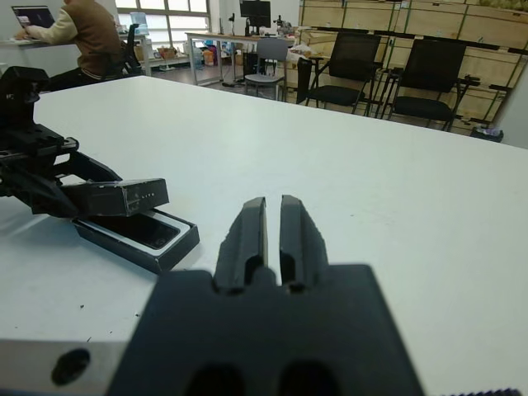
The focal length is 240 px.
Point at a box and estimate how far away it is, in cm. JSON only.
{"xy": [166, 252], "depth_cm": 19.9}
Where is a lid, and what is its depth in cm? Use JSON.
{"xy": [116, 197], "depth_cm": 20.6}
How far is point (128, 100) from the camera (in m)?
0.66
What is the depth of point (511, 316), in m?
0.19
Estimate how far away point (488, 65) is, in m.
1.99
